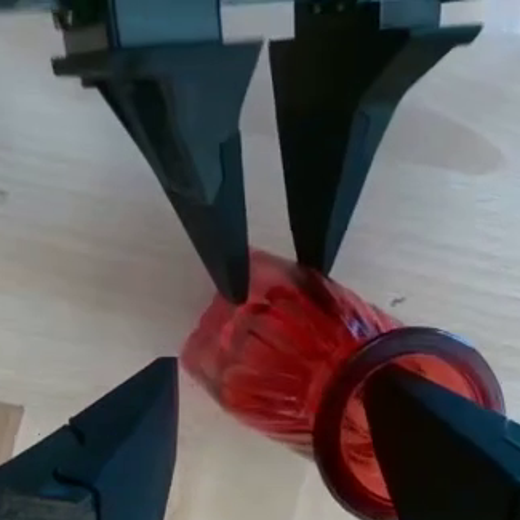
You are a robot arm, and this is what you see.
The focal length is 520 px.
What distance along the pointing axis separates the jaws from the red vase, in millimeters? 33 millimetres
Estimate how far the red vase sits to the left or right of the gripper tips. Measure in millimeters. 5 millimetres to the right
